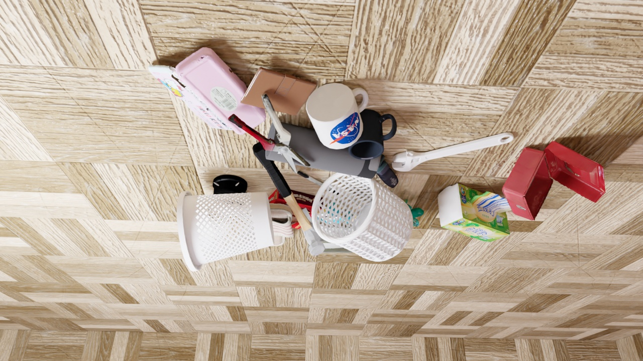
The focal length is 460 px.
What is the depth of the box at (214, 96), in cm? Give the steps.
Opposite edges: (149, 67), (264, 119)
Actual size across the line of sight ~ 23.7 cm
Size in the image = sqrt((264 - 149)**2 + (119 - 67)**2) = 126 px
Distance = focal length * actual size / size in the image = 460 * 23.7 / 126 = 86.5 cm
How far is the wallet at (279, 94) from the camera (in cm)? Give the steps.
Opposite edges: (249, 84), (306, 100)
Actual size across the line of sight ~ 11.0 cm
Size in the image = sqrt((306 - 249)**2 + (100 - 84)**2) = 59 px
Distance = focal length * actual size / size in the image = 460 * 11.0 / 59 = 85.8 cm
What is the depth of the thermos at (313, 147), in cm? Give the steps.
Opposite edges: (265, 151), (375, 173)
Actual size across the line of sight ~ 24.2 cm
Size in the image = sqrt((375 - 265)**2 + (173 - 151)**2) = 112 px
Distance = focal length * actual size / size in the image = 460 * 24.2 / 112 = 99.4 cm
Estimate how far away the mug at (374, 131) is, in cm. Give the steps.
Opposite edges: (375, 110), (358, 159)
Actual size across the line of sight ~ 10.3 cm
Size in the image = sqrt((375 - 358)**2 + (159 - 110)**2) = 52 px
Distance = focal length * actual size / size in the image = 460 * 10.3 / 52 = 91.1 cm
